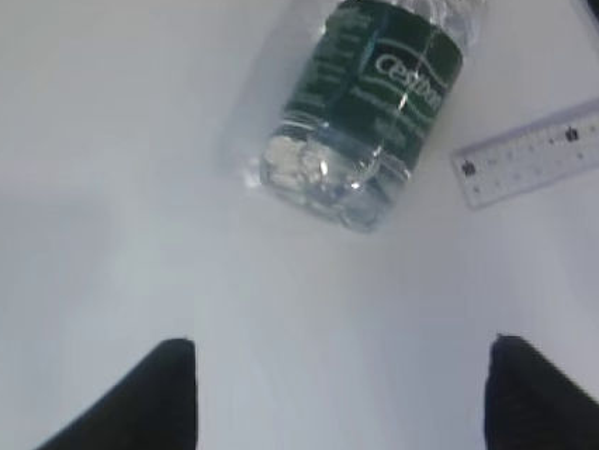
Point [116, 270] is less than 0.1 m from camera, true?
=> No.
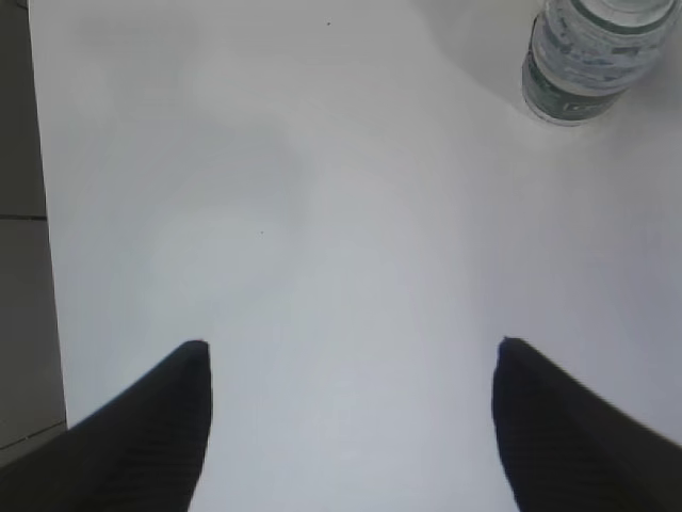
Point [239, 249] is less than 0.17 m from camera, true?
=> No.
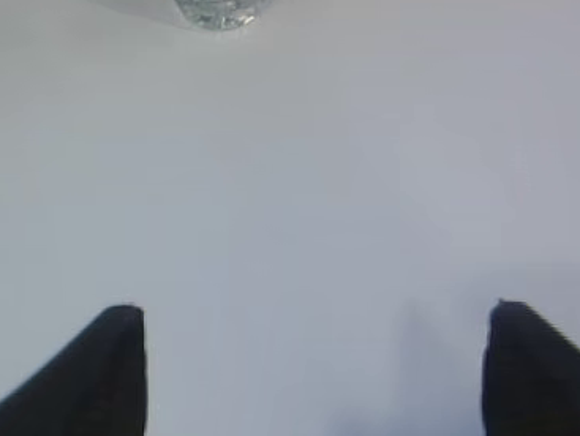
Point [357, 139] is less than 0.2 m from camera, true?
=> No.
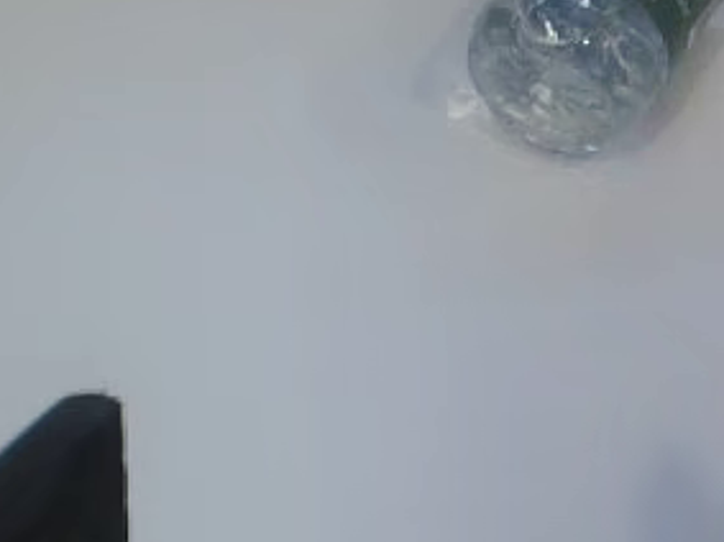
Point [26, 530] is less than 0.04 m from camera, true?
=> No.
